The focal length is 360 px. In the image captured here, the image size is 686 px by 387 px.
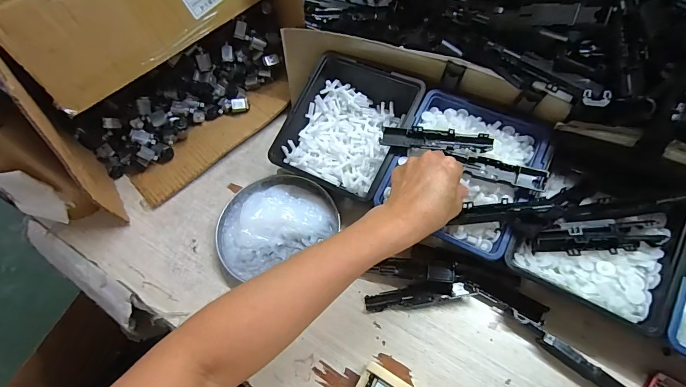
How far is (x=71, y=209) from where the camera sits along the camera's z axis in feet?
1.358

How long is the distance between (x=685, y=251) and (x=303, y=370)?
1.254ft

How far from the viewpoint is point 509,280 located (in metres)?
0.394

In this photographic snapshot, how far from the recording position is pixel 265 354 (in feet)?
0.883

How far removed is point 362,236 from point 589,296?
9.34 inches

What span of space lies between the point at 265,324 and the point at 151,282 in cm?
22.4

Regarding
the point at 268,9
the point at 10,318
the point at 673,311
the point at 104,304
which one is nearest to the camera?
the point at 673,311

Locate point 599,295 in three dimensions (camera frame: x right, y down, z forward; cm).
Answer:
(24.8, 9.9, 34.8)

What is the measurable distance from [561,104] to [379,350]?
321mm

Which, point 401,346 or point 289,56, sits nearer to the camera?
point 401,346

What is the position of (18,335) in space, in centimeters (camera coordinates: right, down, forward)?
(-103.5, 45.1, 114.9)

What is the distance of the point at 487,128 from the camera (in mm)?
411

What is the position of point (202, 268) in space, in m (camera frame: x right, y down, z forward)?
(-0.165, 0.088, 0.423)

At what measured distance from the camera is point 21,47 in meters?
0.338

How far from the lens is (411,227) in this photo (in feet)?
1.000

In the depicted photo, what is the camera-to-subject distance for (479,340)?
14.61 inches

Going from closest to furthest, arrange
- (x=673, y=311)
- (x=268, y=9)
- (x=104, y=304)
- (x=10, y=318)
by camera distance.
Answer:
(x=673, y=311), (x=104, y=304), (x=268, y=9), (x=10, y=318)

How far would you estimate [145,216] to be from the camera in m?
0.463

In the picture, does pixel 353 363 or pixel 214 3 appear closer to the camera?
pixel 353 363

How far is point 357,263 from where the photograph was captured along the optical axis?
0.293 metres

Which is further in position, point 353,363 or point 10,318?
point 10,318

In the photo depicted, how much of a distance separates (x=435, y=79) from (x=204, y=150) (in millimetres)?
318

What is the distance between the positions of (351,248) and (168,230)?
0.275 metres
